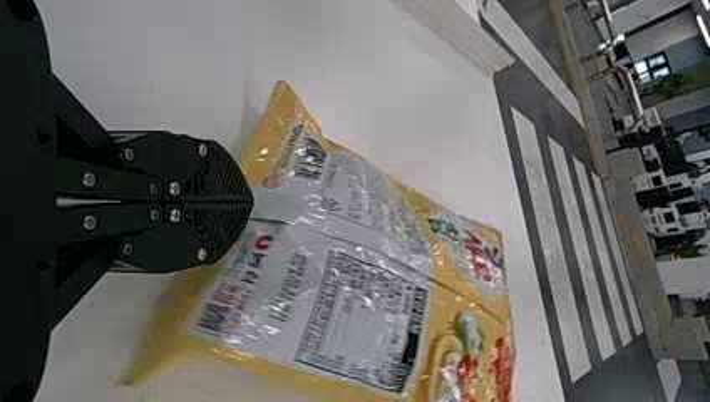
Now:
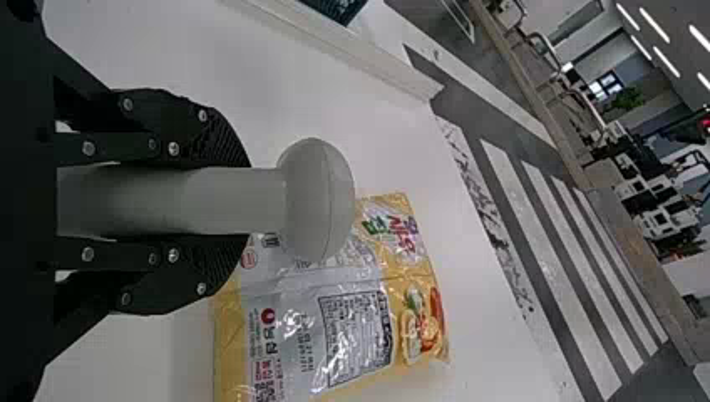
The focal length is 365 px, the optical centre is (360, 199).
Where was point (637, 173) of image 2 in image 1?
[659, 167]
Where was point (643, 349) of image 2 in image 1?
[618, 339]
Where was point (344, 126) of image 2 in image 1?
[404, 101]
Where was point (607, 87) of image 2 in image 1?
[653, 69]
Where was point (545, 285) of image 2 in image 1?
[543, 266]
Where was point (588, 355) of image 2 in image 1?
[567, 339]
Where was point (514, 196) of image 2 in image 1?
[533, 172]
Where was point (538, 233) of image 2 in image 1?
[547, 214]
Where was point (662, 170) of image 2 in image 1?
[685, 168]
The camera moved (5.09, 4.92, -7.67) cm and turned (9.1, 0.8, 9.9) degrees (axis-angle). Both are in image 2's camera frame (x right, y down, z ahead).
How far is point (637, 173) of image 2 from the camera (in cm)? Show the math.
Match in image 1: (659, 167)
Lens distortion: small
Corrected for the turn = (659, 167) rotated by (-9.1, -0.8, -9.9) degrees = (642, 175)
Parallax in x = 642 − 637 = 5 px, too small to triangulate
Estimated depth ≈ 761.1 cm
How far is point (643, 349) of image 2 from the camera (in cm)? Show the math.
Match in image 1: (618, 339)
Lens distortion: small
Corrected for the turn = (618, 339) rotated by (-9.1, -0.8, -9.9) degrees = (654, 358)
Parallax in x = 654 − 643 = 11 px
Pixels from centre = 654 − 360 = 294 px
Depth = (focal length × move right − pixels from centre × move ahead) ÷ parallax = (365 × 5.09 − 294 × (-7.67)) ÷ 11 = (1857.85 − (-2254.98)) ÷ 11 = 4112.83 ÷ 11 = 373.9 cm
